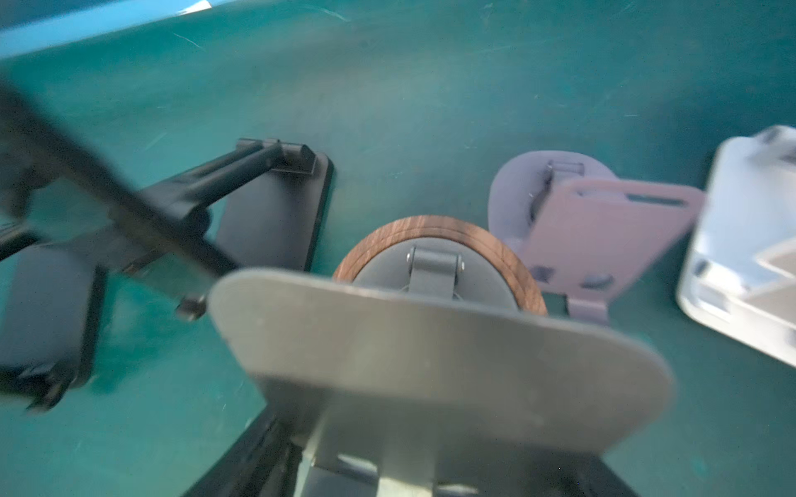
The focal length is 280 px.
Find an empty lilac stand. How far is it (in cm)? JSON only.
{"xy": [603, 232], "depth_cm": 12.1}
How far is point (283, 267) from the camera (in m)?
0.184
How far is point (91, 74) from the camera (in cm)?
26.4
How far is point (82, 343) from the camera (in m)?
0.188
